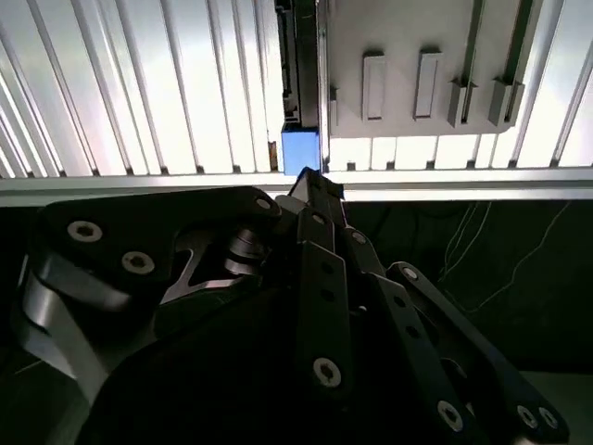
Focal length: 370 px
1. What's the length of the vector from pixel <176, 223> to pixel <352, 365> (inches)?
2.0 inches
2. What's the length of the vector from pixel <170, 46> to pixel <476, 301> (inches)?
62.7 inches
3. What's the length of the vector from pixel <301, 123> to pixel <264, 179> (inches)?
7.7 inches
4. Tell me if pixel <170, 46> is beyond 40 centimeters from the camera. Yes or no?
no
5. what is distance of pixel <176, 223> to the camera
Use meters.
0.087 meters
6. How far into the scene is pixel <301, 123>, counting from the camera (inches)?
7.8 inches
